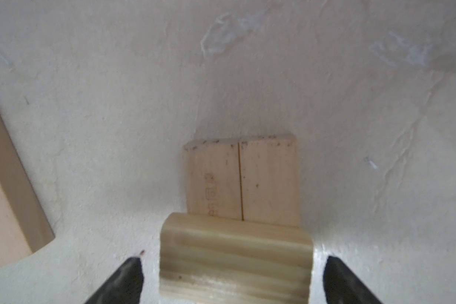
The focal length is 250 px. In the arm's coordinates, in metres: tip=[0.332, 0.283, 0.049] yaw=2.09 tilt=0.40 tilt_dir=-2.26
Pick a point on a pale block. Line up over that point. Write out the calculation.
Pale block: at (234, 266)
Going straight down, the gripper lands at: (232, 269)
Error right in the picture ≈ 0.001 m
Error up in the picture ≈ 0.002 m
Picture right, in the arm's axes = (cos(yaw), sin(yaw)) = (cos(2.09), sin(2.09)) = (-0.496, 0.868)
Picture up, in the arm's axes = (-sin(yaw), cos(yaw)) = (-0.868, -0.496)
Move = error right × picture right + error up × picture up = 0.001 × (-0.496, 0.868) + 0.002 × (-0.868, -0.496) = (-0.002, 0.000) m
New position = tip + move = (0.332, 0.283) + (-0.002, 0.000) = (0.330, 0.283) m
Length of the move = √((-0.002)² + 0.000²) = 0.002 m
Lined up before the move (within 0.02 m)? 0.002 < 0.02, so yes
